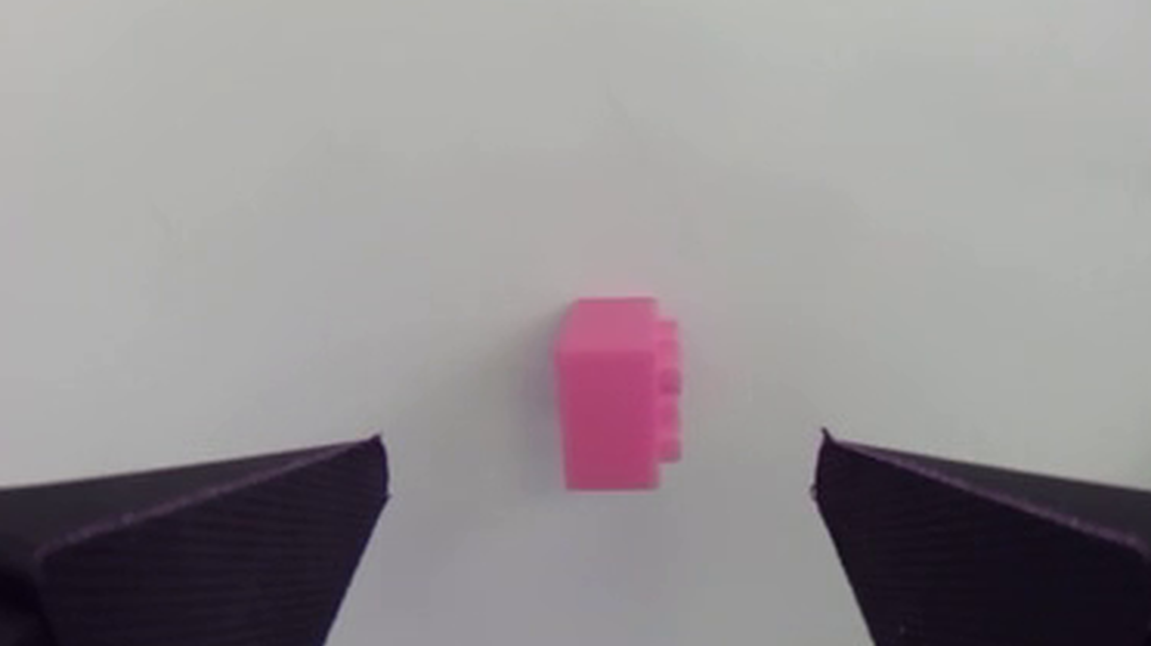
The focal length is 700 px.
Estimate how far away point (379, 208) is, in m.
0.159
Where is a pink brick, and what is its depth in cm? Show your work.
Pixel: (620, 391)
Edge pixels: (555, 394), (679, 394)
Span in the image = 679 − 555 = 124 px
Actual span ≈ 2.5 cm
Depth = focal length × actual span ÷ span in the image = 700 × 2.5 ÷ 124 = 14.1 cm
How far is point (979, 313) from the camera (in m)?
0.153
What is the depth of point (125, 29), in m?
0.151
